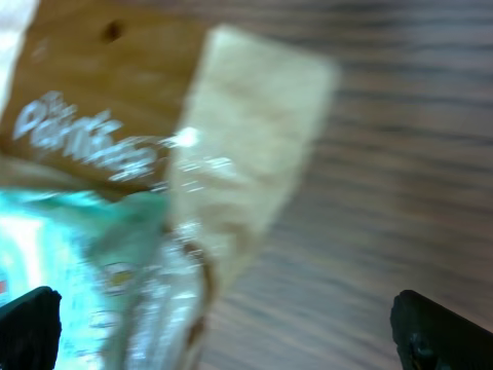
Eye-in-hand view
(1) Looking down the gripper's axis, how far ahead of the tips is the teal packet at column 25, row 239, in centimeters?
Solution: Approximately 1.7 cm.
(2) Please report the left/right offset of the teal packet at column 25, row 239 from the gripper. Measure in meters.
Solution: 0.067 m to the left.
